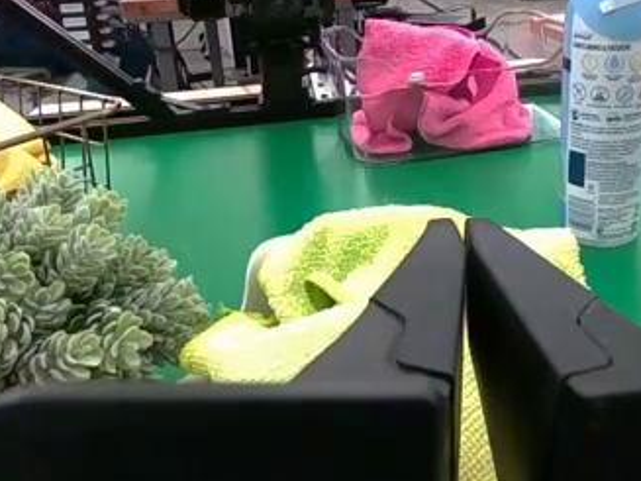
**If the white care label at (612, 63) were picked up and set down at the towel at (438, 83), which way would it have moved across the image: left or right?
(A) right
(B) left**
(B) left

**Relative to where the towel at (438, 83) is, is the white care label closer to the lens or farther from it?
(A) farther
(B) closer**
(B) closer

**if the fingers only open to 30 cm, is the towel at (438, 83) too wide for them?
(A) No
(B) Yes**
(A) No

